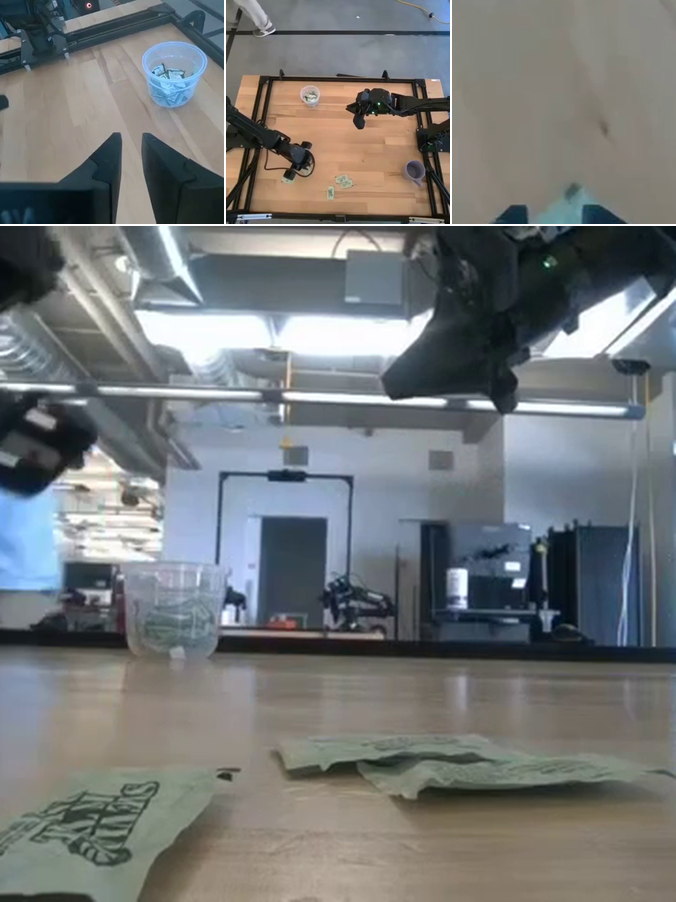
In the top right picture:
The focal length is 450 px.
* **lens-to-point at (671, 29) distance:** 20.3 centimetres
* **estimated depth of the point at (520, 102):** 17.7 centimetres
* **depth at the point at (667, 223):** 17.3 centimetres
* **range to the point at (485, 76):** 17.8 centimetres
* **the point at (635, 109) camera range:** 18.6 centimetres
* **real distance the point at (635, 109) to the point at (456, 169):** 7.5 centimetres
* **the point at (485, 76) distance from the point at (520, 102):** 1.7 centimetres
* **the point at (456, 169) z distance from camera:** 16.3 centimetres
